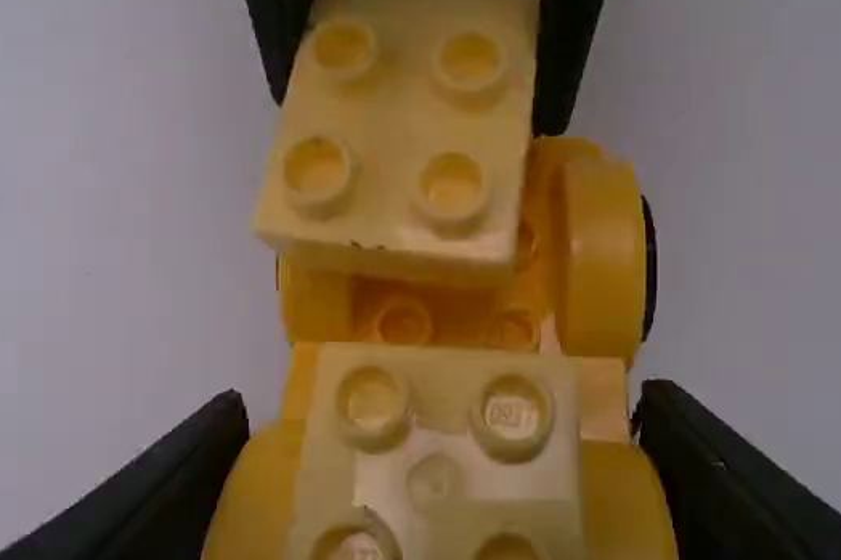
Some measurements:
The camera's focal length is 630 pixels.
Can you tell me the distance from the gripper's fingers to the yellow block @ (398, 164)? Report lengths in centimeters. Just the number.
4.3

